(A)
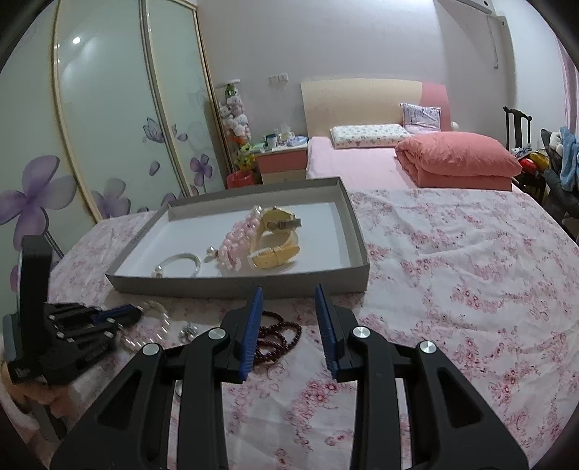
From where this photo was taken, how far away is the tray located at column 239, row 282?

about 0.192 m

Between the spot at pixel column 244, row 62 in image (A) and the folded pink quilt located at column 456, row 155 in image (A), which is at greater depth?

the spot at pixel column 244, row 62 in image (A)

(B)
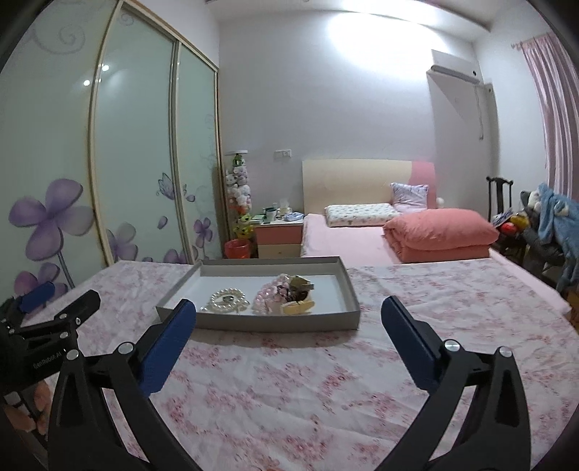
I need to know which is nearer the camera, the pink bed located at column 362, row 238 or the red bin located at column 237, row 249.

the pink bed

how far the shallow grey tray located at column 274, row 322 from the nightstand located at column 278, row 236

about 1.789 m

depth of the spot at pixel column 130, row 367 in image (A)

about 0.049 m

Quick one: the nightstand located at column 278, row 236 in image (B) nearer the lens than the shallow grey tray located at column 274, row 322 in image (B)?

no

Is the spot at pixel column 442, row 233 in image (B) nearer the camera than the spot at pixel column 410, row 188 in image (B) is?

yes

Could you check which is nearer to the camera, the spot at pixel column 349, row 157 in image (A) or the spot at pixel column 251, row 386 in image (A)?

the spot at pixel column 251, row 386 in image (A)

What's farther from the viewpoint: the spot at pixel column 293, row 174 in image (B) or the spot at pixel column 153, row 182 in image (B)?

the spot at pixel column 293, row 174 in image (B)

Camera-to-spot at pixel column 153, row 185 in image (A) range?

about 1.204 m

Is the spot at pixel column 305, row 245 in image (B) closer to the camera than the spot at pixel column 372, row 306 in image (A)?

no

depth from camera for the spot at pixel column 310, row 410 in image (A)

about 0.116 m

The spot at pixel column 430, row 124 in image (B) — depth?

about 1.909 m

